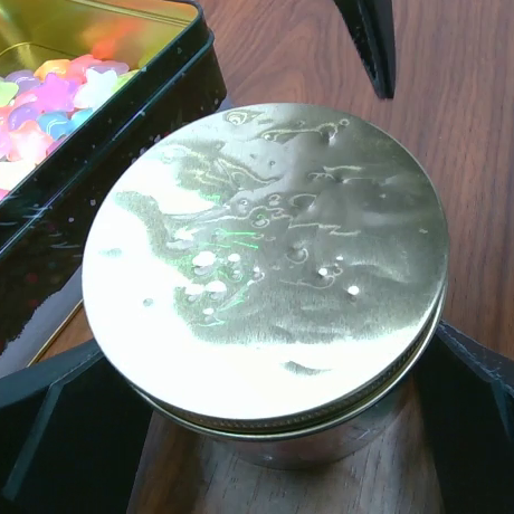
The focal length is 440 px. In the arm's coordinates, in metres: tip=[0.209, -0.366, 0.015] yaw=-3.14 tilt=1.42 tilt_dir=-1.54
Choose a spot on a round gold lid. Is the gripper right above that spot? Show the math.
Round gold lid: pixel (266, 256)
Spot straight below the gripper: (290, 321)
Offset right in the image ≈ 0.006 m (measured parallel to the ground, though from here the point appears left of the landing spot)
Offset up in the image ≈ -0.011 m (measured parallel to the ground, though from here the point appears above the landing spot)
Image right, in the arm's axes = (cos(yaw), sin(yaw)) = (cos(-3.14), sin(-3.14)) = (-1.000, -0.002)
Image up, in the arm's axes = (-sin(yaw), cos(yaw)) = (0.002, -1.000)
Move = offset right × image right + offset up × image up = 0.006 × (-1.000, -0.002) + (-0.011) × (0.002, -1.000) = (-0.006, 0.011) m
New position = tip + move = (0.209, -0.366) + (-0.006, 0.011) = (0.203, -0.355) m
Distance to move = √((-0.006)² + 0.011²) = 0.013 m
Lined up (within 0.02 m)? 0.013 < 0.02, so yes
